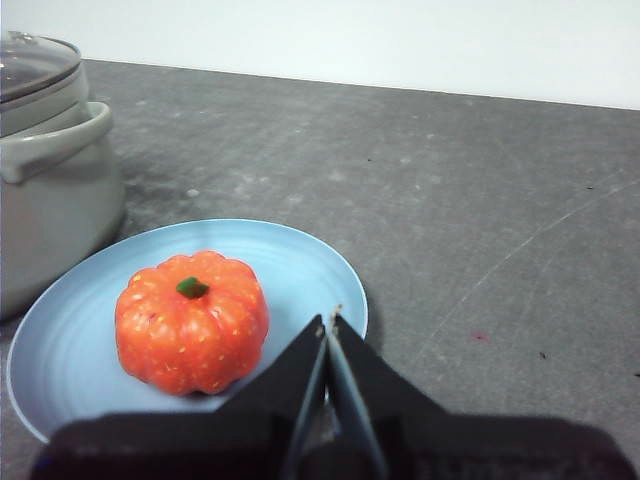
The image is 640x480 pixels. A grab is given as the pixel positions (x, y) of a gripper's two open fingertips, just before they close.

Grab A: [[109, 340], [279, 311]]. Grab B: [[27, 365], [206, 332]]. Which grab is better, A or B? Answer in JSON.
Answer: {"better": "A", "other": "finger_hits_object"}

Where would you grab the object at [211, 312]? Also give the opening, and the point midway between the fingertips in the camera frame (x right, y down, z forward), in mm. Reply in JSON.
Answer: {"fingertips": [[106, 347], [275, 302]], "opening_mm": 90, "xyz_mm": [-73, 47, 248]}

